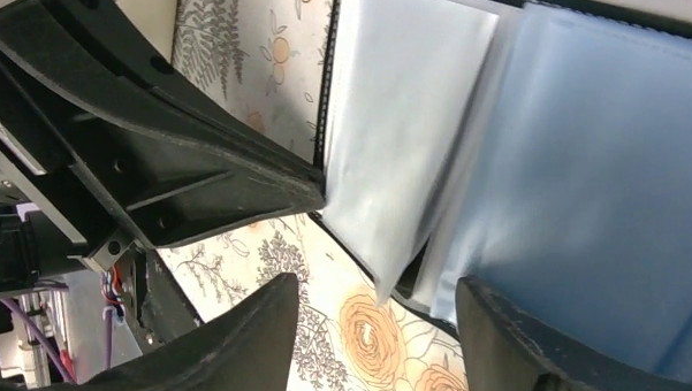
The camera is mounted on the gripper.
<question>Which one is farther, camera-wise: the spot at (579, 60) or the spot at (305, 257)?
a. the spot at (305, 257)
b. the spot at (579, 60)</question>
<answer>a</answer>
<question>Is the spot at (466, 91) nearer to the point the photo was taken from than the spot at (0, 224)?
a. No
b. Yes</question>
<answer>b</answer>
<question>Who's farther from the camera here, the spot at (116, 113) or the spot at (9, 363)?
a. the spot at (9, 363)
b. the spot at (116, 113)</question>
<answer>a</answer>
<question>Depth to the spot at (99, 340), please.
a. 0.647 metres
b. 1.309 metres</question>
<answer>a</answer>
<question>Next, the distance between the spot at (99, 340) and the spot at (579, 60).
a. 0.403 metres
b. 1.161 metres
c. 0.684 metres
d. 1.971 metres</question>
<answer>c</answer>
